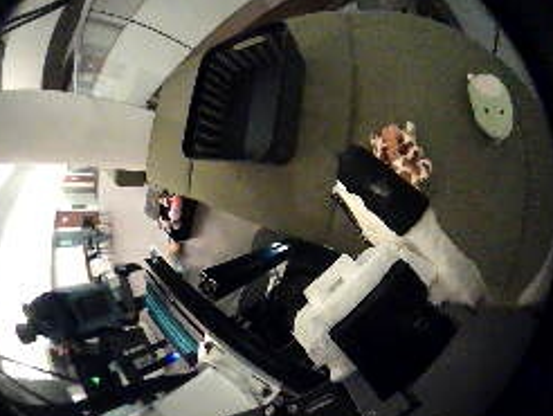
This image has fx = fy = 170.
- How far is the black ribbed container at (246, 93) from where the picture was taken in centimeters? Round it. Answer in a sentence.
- Its depth is about 49 cm.
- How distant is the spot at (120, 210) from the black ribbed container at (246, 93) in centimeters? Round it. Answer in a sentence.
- That's roughly 460 cm.
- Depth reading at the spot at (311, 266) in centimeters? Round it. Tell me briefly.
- Somewhere near 54 cm.
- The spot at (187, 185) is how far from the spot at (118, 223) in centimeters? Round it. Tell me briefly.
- Approximately 464 cm.
